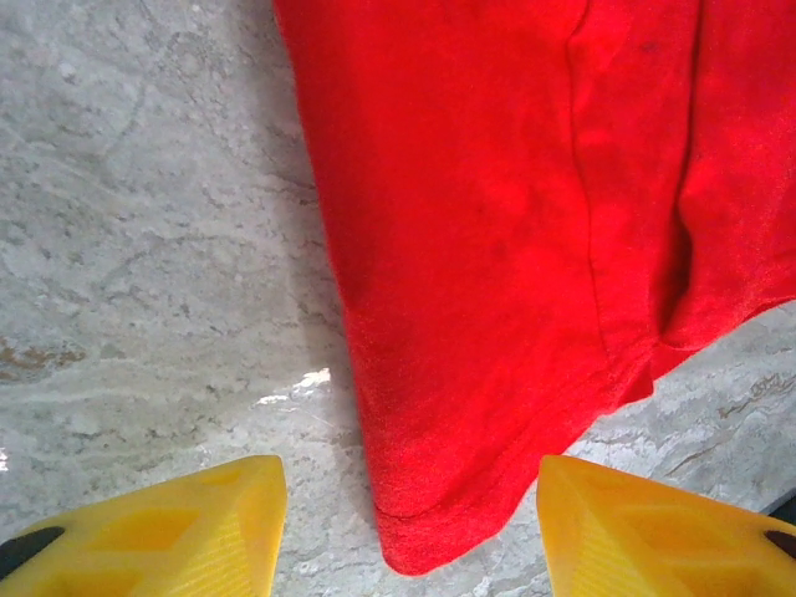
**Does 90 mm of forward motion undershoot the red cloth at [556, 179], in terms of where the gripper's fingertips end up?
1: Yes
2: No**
2

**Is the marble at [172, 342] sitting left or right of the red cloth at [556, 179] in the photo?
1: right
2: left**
2

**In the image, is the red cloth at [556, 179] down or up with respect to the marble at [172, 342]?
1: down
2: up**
2

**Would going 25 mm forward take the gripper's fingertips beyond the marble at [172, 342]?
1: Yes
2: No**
1

